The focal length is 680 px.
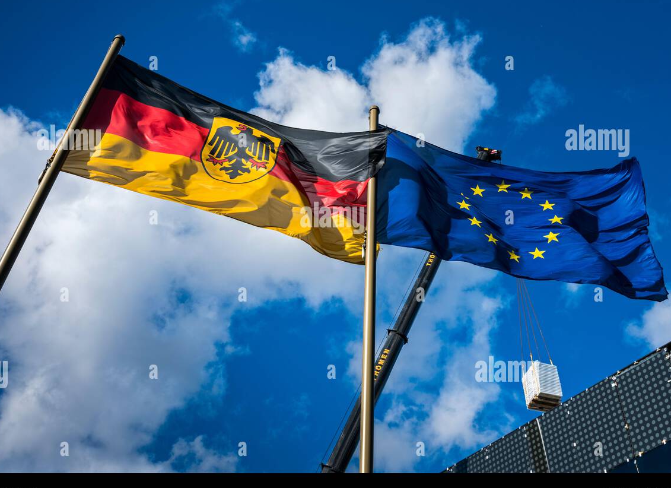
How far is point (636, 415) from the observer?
13827 millimetres

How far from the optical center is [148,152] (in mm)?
11207

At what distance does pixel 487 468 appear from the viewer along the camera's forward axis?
57.4 feet

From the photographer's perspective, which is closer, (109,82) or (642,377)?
(109,82)

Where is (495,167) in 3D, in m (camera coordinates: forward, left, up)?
(14.05, -3.27, 1.58)

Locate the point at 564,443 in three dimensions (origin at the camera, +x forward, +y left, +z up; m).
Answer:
(15.34, -5.13, -4.47)

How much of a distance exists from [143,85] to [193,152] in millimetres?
1476

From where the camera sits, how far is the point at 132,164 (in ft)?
36.1

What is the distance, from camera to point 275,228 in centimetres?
1154

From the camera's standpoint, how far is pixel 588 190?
14.7m

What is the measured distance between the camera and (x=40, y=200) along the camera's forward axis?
8702 millimetres

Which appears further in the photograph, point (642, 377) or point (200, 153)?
point (642, 377)

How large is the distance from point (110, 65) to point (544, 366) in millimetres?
11431

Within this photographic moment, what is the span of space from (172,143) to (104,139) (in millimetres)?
1116

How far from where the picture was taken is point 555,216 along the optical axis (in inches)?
541

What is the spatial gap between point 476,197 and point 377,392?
715cm

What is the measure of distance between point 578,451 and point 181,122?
35.3 ft

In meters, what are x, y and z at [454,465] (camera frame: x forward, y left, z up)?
(18.97, -3.30, -6.14)

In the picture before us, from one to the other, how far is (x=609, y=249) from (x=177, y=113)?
8.90 metres

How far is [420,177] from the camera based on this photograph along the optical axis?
12581mm

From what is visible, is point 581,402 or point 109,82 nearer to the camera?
point 109,82
